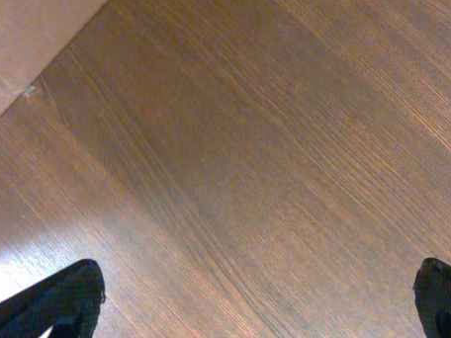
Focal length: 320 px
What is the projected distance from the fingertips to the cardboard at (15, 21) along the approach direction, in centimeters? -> 29.1 centimeters
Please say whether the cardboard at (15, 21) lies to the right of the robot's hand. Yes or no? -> no
